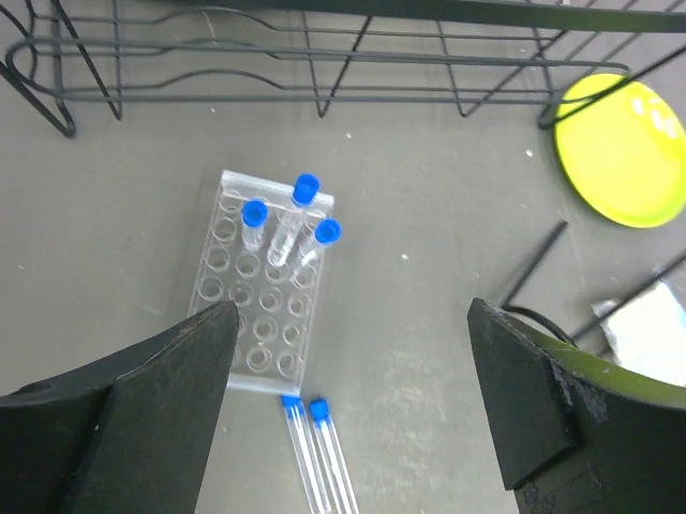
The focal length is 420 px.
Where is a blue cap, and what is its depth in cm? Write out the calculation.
Position in the image: (306, 187)
Edge pixels: (297, 205), (312, 175)
Size in pixels = sqrt((312 - 297)**2 + (205 - 175)**2) = 34 px
True size ~ 1.8 cm
Distance = focal length * true size / size in pixels = 420 * 1.8 / 34 = 22.2 cm
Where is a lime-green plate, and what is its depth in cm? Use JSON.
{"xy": [620, 147], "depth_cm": 39.6}
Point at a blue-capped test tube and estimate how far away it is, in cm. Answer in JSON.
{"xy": [325, 431], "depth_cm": 28.7}
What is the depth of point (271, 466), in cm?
27.5
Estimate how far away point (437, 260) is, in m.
0.334
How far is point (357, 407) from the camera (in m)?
0.296
